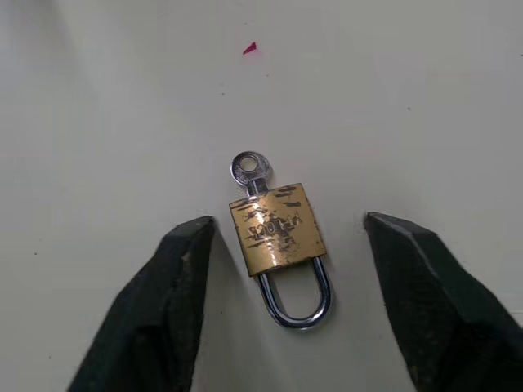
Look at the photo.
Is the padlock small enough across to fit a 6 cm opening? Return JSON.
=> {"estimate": true}
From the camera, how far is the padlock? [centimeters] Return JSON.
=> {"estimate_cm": 9.9}
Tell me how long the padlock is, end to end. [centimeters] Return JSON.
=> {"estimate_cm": 6.0}
